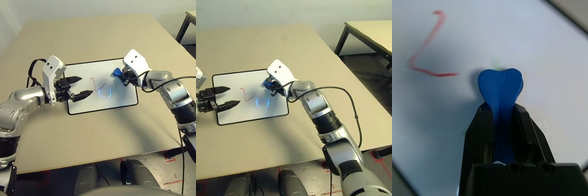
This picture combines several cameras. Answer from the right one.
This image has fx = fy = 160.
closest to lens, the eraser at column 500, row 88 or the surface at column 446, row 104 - The eraser at column 500, row 88.
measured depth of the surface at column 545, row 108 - 160 mm.
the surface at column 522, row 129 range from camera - 95 mm.
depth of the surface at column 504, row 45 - 166 mm.
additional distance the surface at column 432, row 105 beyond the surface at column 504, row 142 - 54 mm.
